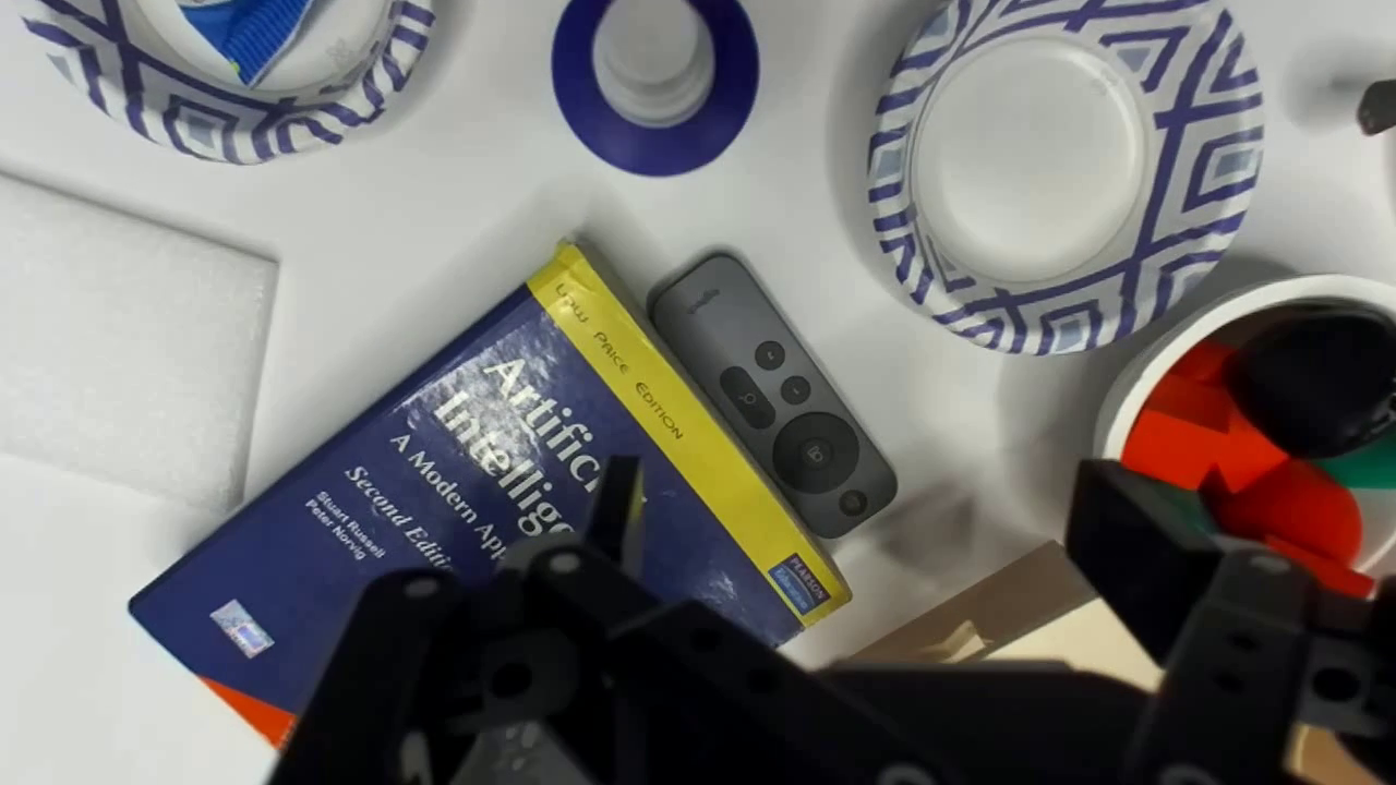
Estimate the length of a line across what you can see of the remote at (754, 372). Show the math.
Actual size ~ 14.2 cm
Edges: (682, 271), (862, 523)
Size in the image = sqrt((862 - 682)**2 + (523 - 271)**2) = 310 px
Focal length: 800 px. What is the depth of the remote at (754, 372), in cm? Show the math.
Depth = focal length * actual size / size in the image = 800 * 14.2 / 310 = 36.6 cm
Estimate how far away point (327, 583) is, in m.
0.329
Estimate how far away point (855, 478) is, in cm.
36.4
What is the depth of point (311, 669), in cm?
33.8
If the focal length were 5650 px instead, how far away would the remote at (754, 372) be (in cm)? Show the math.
Depth = focal length * actual size / size in the image = 5650 * 14.2 / 310 = 258.8 cm
